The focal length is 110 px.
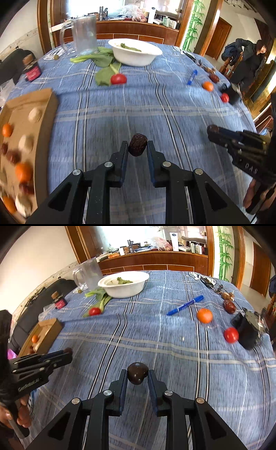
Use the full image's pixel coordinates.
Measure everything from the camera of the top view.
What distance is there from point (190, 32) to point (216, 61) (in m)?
4.18

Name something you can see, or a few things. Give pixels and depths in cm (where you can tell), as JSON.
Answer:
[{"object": "clear jug", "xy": [84, 35]}, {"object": "tomato", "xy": [118, 78], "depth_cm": 19.5}, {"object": "cardboard tray", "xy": [44, 124]}, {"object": "wrinkled dark date", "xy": [138, 145], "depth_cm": 11.3}, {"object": "small red-labelled jar", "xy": [32, 71]}]

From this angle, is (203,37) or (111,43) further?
(203,37)

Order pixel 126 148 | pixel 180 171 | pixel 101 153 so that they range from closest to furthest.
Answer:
1. pixel 180 171
2. pixel 126 148
3. pixel 101 153

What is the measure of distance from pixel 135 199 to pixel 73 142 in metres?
0.12

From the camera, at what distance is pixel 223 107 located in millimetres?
220

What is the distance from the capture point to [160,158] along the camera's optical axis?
8.3 cm

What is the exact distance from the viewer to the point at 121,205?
9.7 cm

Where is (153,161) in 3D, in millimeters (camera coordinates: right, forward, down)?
(13, 81, 37)

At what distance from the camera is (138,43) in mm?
286

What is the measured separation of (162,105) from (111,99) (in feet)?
0.32

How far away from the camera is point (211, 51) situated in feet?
9.95

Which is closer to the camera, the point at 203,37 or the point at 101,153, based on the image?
the point at 101,153

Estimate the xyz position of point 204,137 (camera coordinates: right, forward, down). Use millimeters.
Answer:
(127, 171, 40)

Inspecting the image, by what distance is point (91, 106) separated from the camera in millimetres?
176

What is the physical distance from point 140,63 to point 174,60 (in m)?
0.17

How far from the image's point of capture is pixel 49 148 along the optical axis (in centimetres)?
12.0

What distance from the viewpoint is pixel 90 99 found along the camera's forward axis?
7.23 inches
